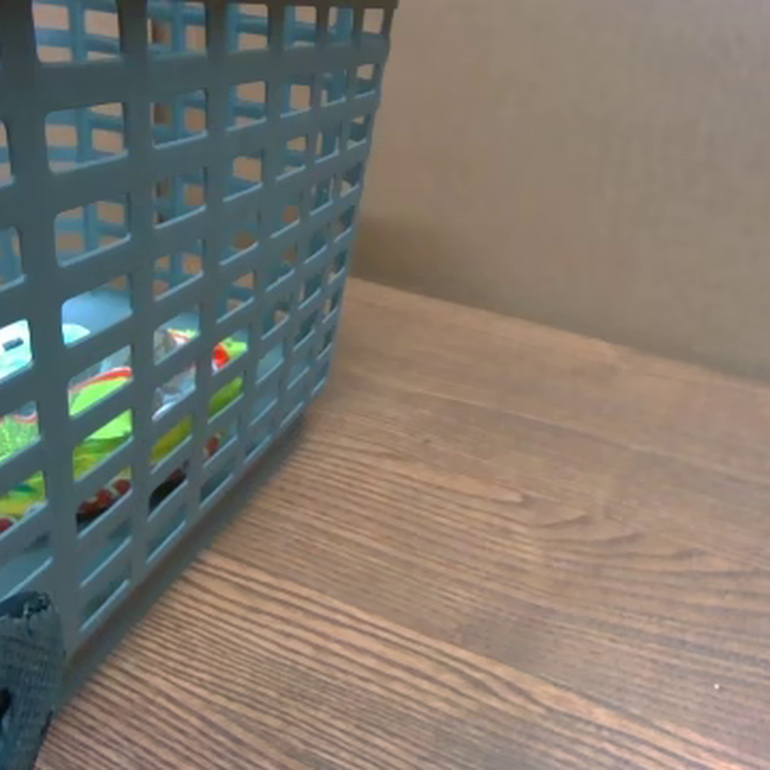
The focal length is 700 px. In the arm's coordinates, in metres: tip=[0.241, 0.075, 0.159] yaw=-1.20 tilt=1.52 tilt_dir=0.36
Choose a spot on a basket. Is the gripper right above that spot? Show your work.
Basket: pixel (48, 180)
Going straight down, the gripper lands: below the picture
Error right in the picture ≈ -0.101 m
Error up in the picture ≈ 0.116 m
Picture right, in the arm's axes = (cos(yaw), sin(yaw)) = (cos(-1.20), sin(-1.20)) = (0.362, -0.932)
Picture up, in the arm's axes = (-sin(yaw), cos(yaw)) = (0.932, 0.362)
Move = error right · picture right + error up · picture up = -0.101 · (0.362, -0.932) + 0.116 · (0.932, 0.362) = (0.072, 0.136) m
Goal = tip + move = (0.241, 0.075) + (0.072, 0.136) = (0.313, 0.211) m
Distance to move = √(0.072² + 0.136²) = 0.154 m
Lined up (within 0.02 m)? 0.154 ≥ 0.02, so no
